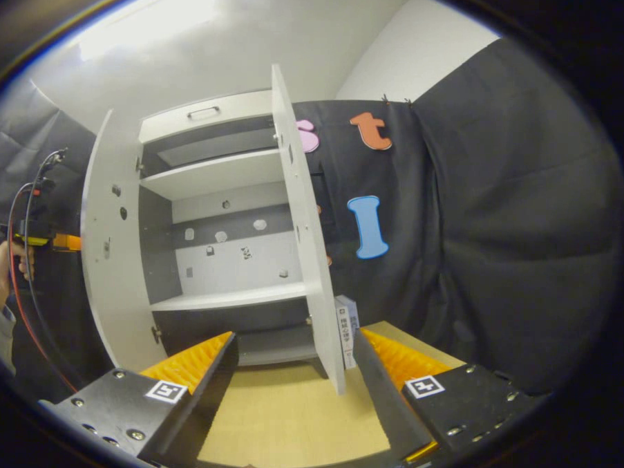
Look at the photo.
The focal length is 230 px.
<question>Given the point at (442,238) and the small white box at (345,330), return the one farther from the camera.</question>
<answer>The point at (442,238)</answer>
<question>Please tell me the depth of the point at (293,313) as seen from the camera.</question>
<answer>Approx. 34.1 inches</answer>
<question>Let me check the distance from the small white box at (345,330) to the point at (156,337).</question>
<answer>Approx. 24.2 inches</answer>
<question>is the camera less than 21 inches away from the point at (256,231)</question>
<answer>Nope</answer>
<question>What is the distance between the camera and the point at (142,314)?</question>
<answer>Approx. 18.0 inches</answer>
<question>What's the depth of the point at (156,337) in this frame?</question>
<answer>Approx. 19.1 inches</answer>
<question>Which one's nearer, the point at (242,276) or the point at (359,265)?</question>
<answer>The point at (242,276)</answer>
